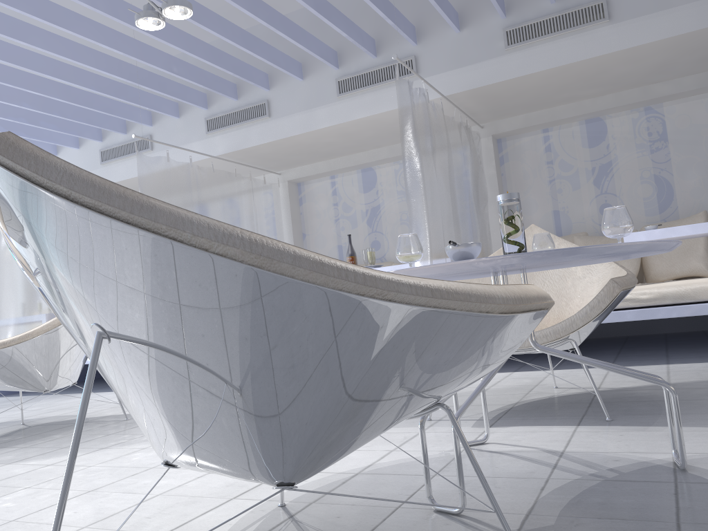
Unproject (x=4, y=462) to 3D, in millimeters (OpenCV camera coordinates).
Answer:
(-1391, 785, 2440)

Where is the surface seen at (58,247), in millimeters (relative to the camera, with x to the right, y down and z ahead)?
(-406, -24, 843)

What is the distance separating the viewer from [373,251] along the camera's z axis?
4.97m

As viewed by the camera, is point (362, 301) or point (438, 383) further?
point (438, 383)

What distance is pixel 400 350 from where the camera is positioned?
818 millimetres

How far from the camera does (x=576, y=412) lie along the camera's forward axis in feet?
7.31

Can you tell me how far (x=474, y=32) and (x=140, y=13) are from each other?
2410mm

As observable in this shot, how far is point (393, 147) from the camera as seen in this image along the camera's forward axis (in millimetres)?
5972

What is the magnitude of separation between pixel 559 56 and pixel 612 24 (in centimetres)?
38

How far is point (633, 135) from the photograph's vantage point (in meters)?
5.20

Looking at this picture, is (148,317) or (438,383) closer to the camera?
(148,317)

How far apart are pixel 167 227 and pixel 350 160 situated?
5538 mm

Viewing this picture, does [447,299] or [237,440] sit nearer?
[447,299]

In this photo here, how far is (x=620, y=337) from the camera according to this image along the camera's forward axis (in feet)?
16.3

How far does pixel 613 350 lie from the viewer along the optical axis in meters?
4.09

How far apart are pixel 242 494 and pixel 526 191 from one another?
4557mm

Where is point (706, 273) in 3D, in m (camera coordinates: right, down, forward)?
(2.60, 0.06, 4.53)

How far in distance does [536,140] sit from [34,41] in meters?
4.08

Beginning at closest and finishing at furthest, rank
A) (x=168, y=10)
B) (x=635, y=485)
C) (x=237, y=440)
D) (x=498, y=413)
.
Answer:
(x=237, y=440), (x=635, y=485), (x=498, y=413), (x=168, y=10)

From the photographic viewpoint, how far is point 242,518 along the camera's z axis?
1437mm

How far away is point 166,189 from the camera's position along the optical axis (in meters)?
5.02

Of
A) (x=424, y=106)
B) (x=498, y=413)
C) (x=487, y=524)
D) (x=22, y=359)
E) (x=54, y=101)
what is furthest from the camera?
(x=54, y=101)

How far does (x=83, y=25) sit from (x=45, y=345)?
7.59ft
